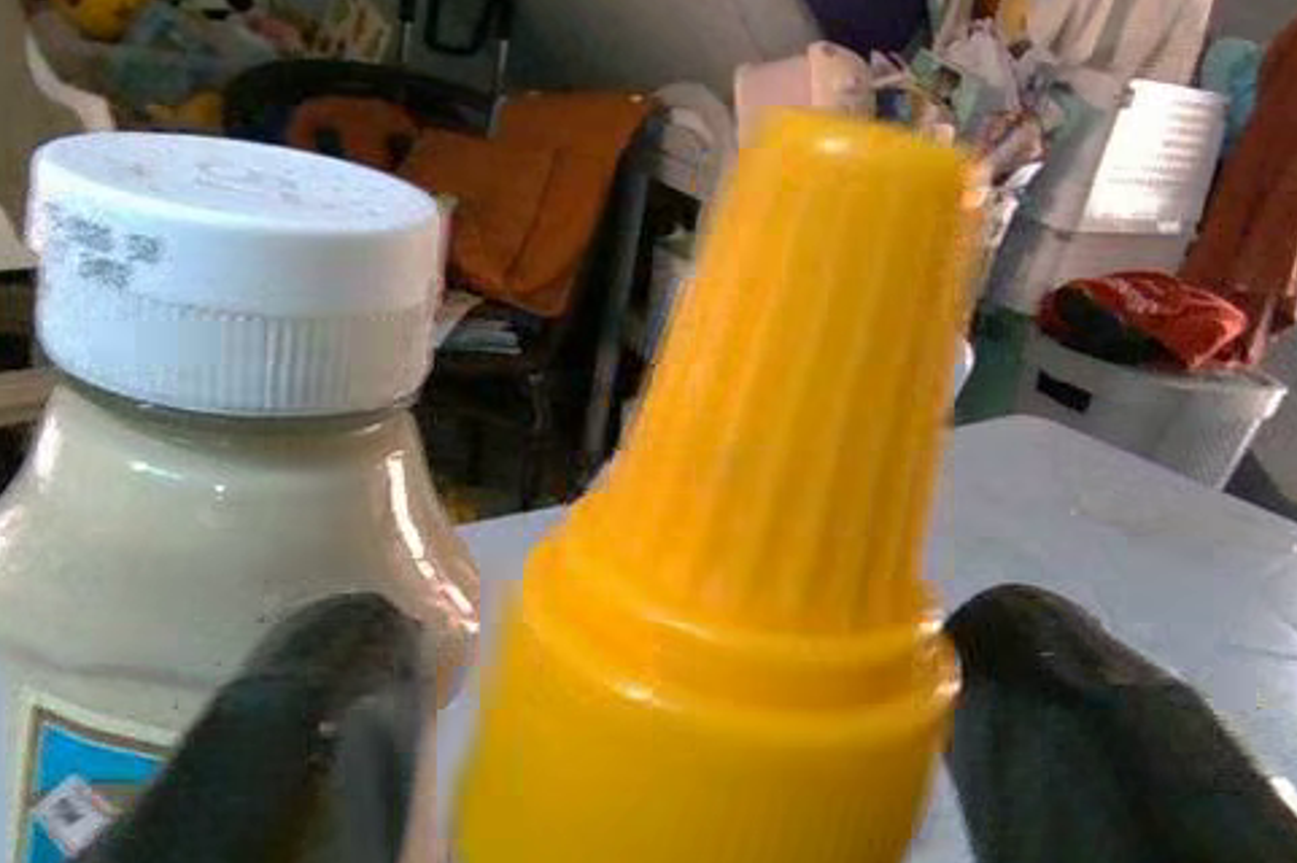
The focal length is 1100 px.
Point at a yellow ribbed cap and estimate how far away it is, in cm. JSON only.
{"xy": [721, 686], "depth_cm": 6.2}
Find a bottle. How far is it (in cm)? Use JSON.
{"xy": [222, 473], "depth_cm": 11.0}
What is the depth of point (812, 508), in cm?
6.1
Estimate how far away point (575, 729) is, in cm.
6.5
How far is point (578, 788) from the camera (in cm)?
6.6
